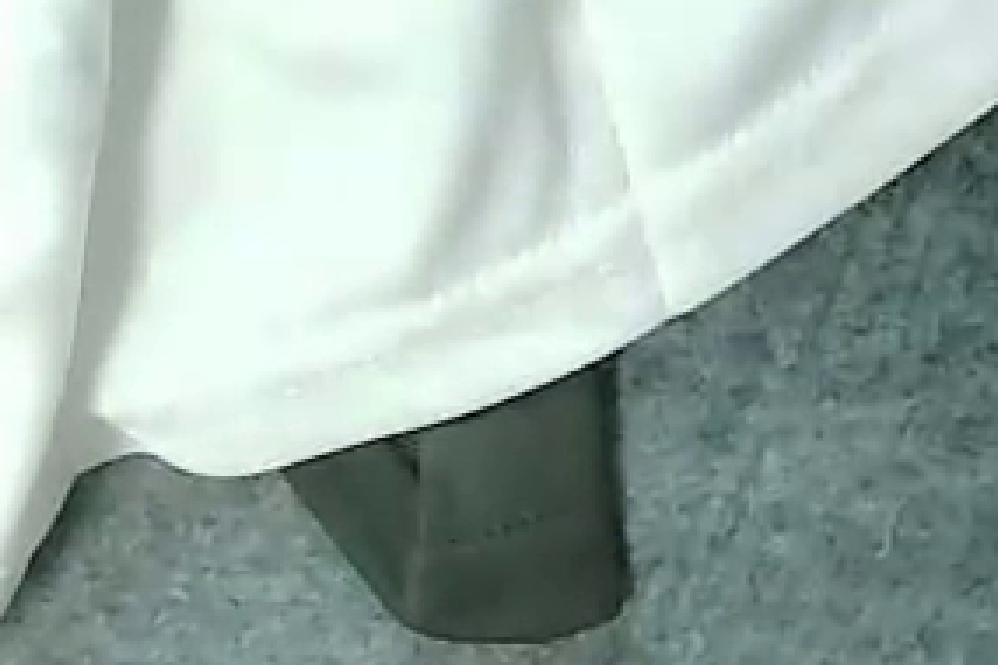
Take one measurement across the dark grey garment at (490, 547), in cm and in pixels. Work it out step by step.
Real size ≈ 3.5 cm
Edge pixels: (448, 421), (522, 643)
Apparent size = √((522 - 448)² + (643 - 421)²) = 234 px
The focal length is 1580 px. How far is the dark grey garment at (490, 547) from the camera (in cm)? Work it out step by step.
Depth = focal length · real size / apparent size = 1580 · 3.5 / 234 = 23.6 cm
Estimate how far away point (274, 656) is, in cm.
24.1
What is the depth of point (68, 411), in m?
0.212
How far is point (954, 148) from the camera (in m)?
0.222
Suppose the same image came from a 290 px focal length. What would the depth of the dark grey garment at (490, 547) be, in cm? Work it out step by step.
Depth = focal length · real size / apparent size = 290 · 3.5 / 234 = 4.3 cm
